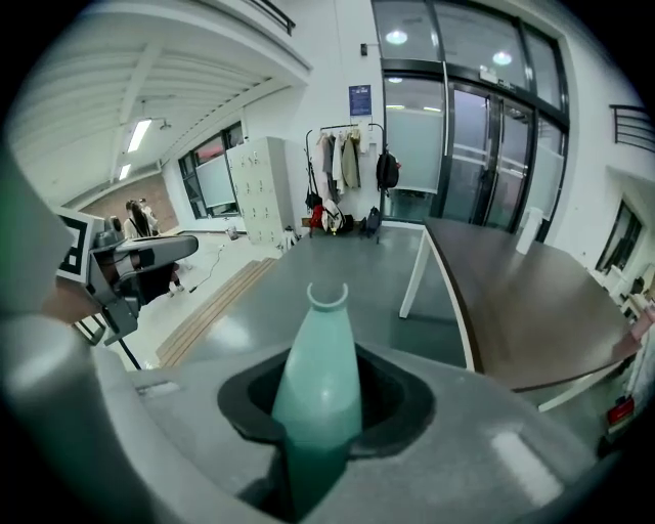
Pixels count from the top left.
> How far is the point at [387, 258] from where the picture was taken?
A: 1.77 m B: 1.23 m C: 0.60 m D: 0.86 m
A
> Compute the depth of the point at [367, 220] in camera coordinates.
A: 2.15 m B: 4.37 m
A
> what depth is the point at [252, 213] at
A: 1.23 m B: 0.59 m C: 0.29 m D: 2.53 m
D
> What distance separates the point at [347, 164] from the camera?
A: 1.65 m B: 3.21 m
A
> What is the distance between the camera and the point at [463, 303]?
A: 0.15 m B: 0.46 m C: 0.80 m D: 0.26 m
D
